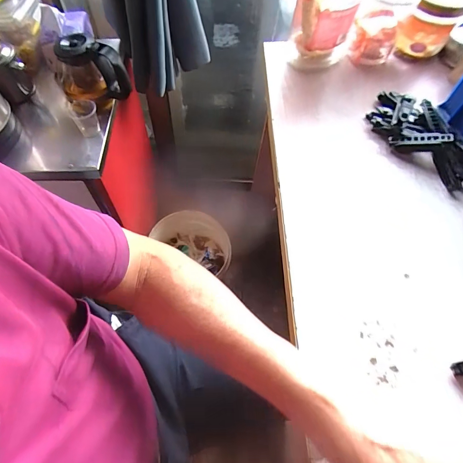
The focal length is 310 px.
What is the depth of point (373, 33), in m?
0.524
